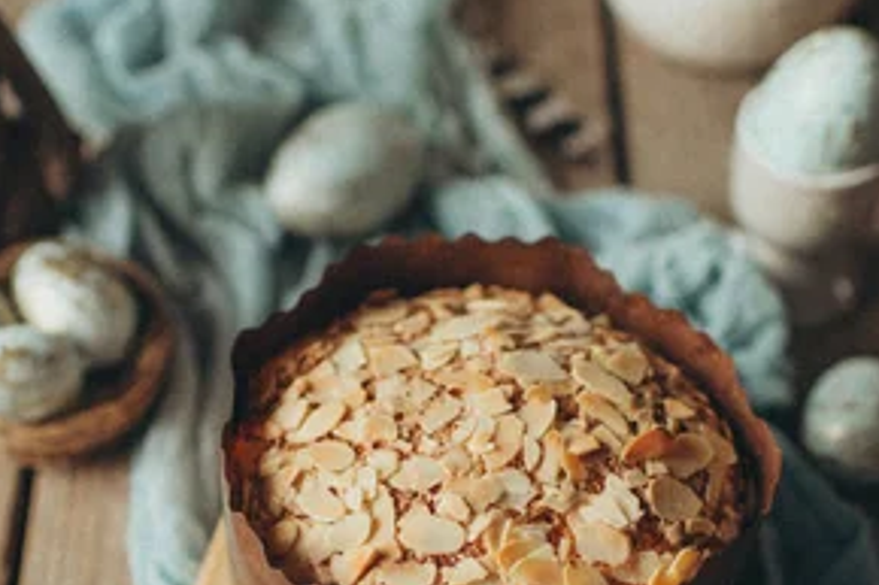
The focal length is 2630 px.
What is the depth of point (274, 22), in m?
0.90
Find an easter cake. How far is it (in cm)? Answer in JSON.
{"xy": [486, 513], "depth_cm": 65.7}
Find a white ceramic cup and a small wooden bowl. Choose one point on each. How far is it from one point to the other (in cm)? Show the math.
White ceramic cup: at (810, 228), depth ≈ 78.5 cm
Small wooden bowl: at (101, 386), depth ≈ 77.3 cm
Offset across the image ≈ 21.5 cm
Depth offset = 78.5 - 77.3 = 1.2 cm
Distance = √(offset across the image² + depth offset²) = √(21.5² + 1.2²) = 21.5 cm
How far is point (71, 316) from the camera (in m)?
0.76
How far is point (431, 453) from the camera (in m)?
0.67
